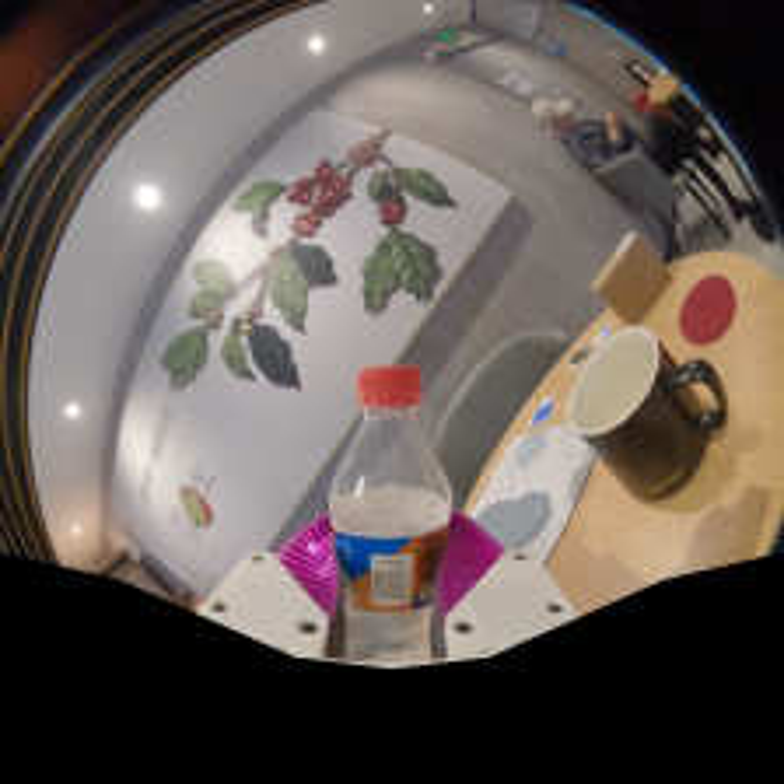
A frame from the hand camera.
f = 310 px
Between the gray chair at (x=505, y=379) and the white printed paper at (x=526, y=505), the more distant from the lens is the gray chair.
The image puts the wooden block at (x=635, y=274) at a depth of 26.1 centimetres.
